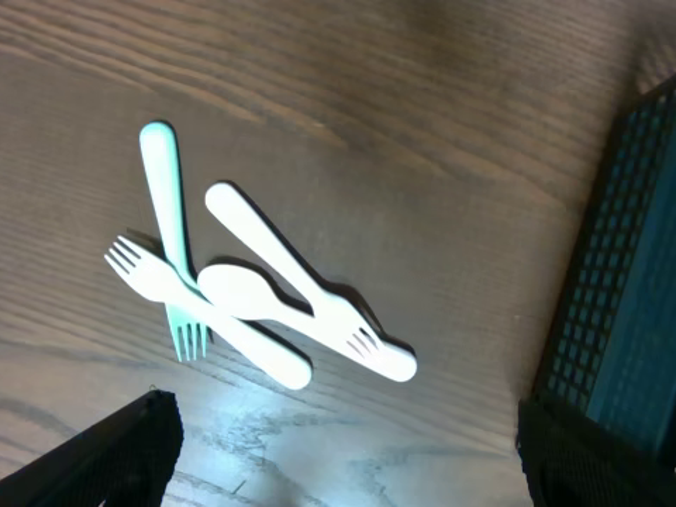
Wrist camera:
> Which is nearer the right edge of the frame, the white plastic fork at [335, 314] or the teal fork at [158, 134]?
the white plastic fork
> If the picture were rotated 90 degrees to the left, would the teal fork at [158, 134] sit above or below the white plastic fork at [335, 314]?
below
